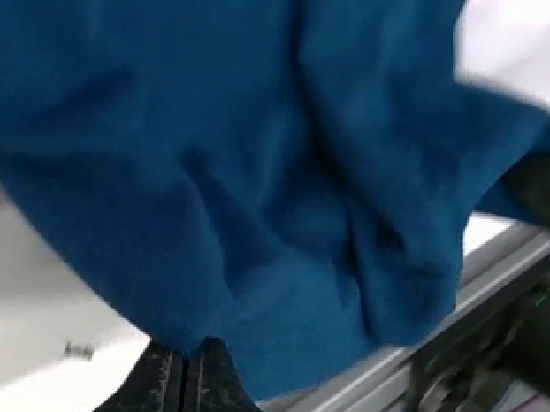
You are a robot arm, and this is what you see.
How far off is the cloth seen at (x=230, y=103) from whoever took this picture? Answer in a sentence.
The cloth seen at (x=230, y=103) appears at a camera distance of 7.9in.
How far off is the point at (x=377, y=128) from whoever took this picture? Answer in a sentence.
From the viewpoint of this photo, the point at (x=377, y=128) is 8.7in away.
Measure the straight-line distance from the point at (x=114, y=48) to the cloth seen at (x=230, y=103). Answer in a sentence.
The Euclidean distance from the point at (x=114, y=48) to the cloth seen at (x=230, y=103) measures 1.7in.
What's the z-distance of the point at (x=301, y=193) from the camera? Answer in a sentence.
The image puts the point at (x=301, y=193) at a depth of 8.4in.
Estimate the camera's range to the point at (x=114, y=48). Answer in a sentence.
In camera coordinates, the point at (x=114, y=48) has a depth of 6.5in.
What's the range from the camera to the point at (x=306, y=82)? Answer in a sentence.
Relative to the camera, the point at (x=306, y=82) sits at a depth of 8.4in.
